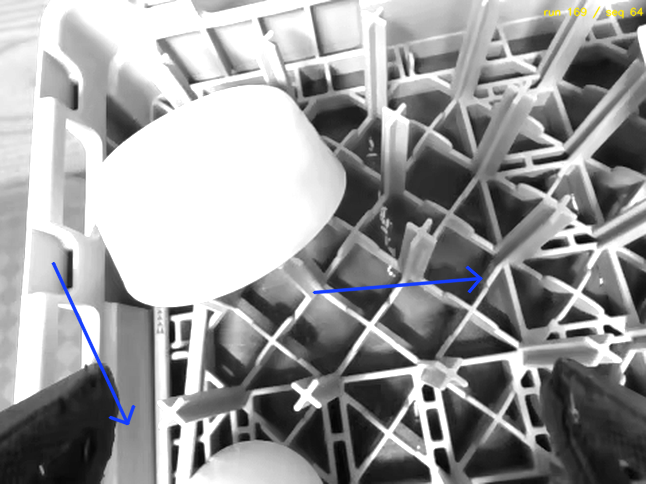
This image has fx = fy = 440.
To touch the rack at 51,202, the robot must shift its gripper 12.1 centimetres left, 0.6 centimetres up and 11.0 centimetres forward.
